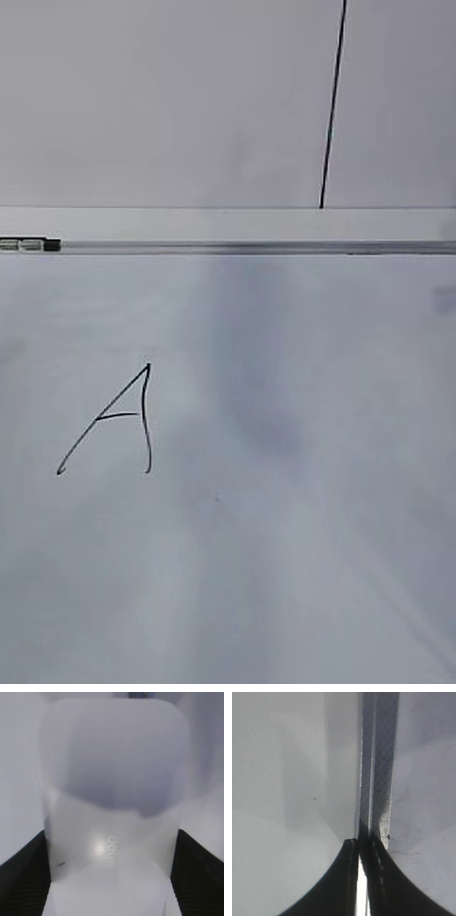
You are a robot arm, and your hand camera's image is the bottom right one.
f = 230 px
Please find the distance between the frame rail at (x=380, y=762) and the gripper's fingertips.
1) 0.11m
2) 0.08m
3) 0.04m
4) 0.05m
-> 4
